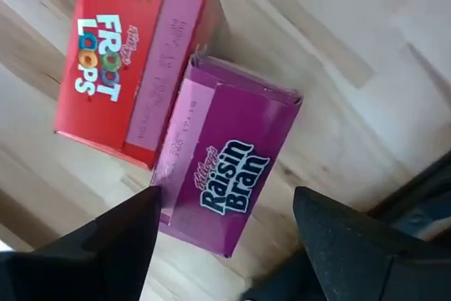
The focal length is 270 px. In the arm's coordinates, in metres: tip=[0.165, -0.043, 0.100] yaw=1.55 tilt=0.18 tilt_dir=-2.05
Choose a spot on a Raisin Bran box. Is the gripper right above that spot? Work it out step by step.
Raisin Bran box: pixel (235, 112)
Going straight down, the gripper lands at: (231, 199)
Offset right in the image: about 0.001 m
Offset up in the image: about 0.036 m
Image right, in the arm's axes = (cos(yaw), sin(yaw)) = (cos(1.55), sin(1.55)) = (0.021, 1.000)
Image up, in the arm's axes = (-sin(yaw), cos(yaw)) = (-1.000, 0.021)
Move = offset right * image right + offset up * image up = 0.001 * (0.021, 1.000) + 0.036 * (-1.000, 0.021) = (-0.036, 0.002) m
New position = tip + move = (0.165, -0.043) + (-0.036, 0.002) = (0.129, -0.041) m
Distance to move = sqrt((-0.036)^2 + 0.002^2) = 0.036 m
Lined up (within 0.02 m)? 0.036 >= 0.02, so no
